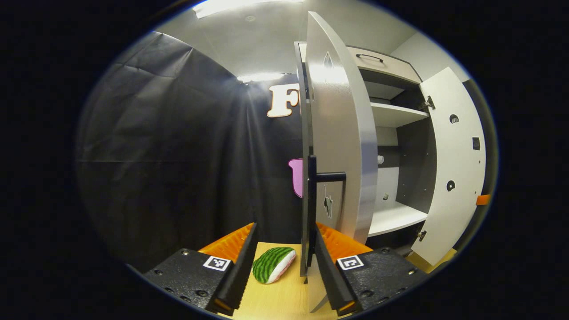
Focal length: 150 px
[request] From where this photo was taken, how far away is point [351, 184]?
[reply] Somewhere near 0.116 metres.
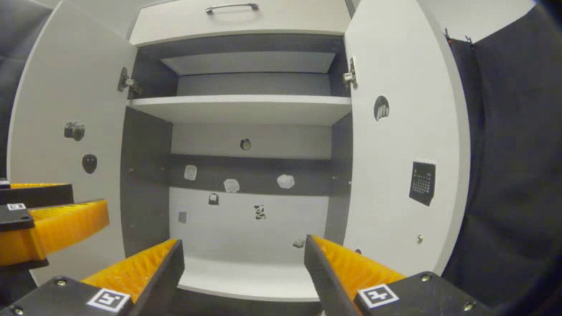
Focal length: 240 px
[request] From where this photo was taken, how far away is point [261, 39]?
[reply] Somewhere near 0.394 metres.
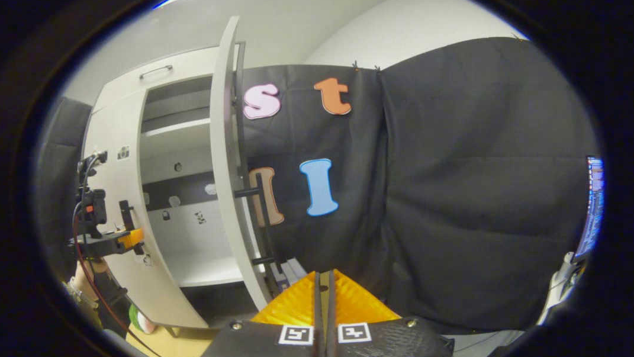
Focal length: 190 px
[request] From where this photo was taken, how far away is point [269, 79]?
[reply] Somewhere near 0.725 metres.
